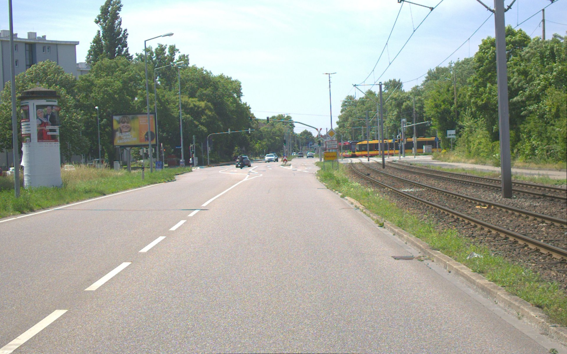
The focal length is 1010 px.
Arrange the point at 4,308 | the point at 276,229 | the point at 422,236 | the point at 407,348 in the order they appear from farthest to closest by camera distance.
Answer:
the point at 276,229
the point at 422,236
the point at 4,308
the point at 407,348

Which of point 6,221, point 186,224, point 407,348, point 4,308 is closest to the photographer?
point 407,348

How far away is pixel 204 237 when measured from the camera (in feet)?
59.7

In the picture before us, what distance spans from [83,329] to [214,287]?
9.77 feet

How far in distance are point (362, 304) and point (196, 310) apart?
1721 mm

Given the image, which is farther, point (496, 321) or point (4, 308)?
point (4, 308)

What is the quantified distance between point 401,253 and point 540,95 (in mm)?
57348

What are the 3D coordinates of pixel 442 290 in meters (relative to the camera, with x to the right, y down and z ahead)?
(1.83, 1.32, 11.53)

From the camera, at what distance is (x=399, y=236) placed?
741 inches

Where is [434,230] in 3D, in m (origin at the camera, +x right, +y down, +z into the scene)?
(2.80, 1.03, 18.46)

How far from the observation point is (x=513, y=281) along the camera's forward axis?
11.1 m

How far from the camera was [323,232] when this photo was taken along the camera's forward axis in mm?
19294

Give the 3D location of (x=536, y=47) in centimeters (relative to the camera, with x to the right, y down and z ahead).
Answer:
(1850, -911, 7343)

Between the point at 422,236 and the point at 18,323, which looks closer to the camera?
the point at 18,323

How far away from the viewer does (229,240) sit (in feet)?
57.8

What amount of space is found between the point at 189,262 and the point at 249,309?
439cm

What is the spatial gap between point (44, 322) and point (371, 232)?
11.1 meters

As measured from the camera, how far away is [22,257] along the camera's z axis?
14.8 meters

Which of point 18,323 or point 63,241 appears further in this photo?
point 63,241

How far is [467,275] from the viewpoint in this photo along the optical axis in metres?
12.6

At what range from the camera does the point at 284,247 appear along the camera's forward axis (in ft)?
54.5

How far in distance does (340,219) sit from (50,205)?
9.81 meters

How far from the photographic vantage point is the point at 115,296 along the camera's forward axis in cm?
1077
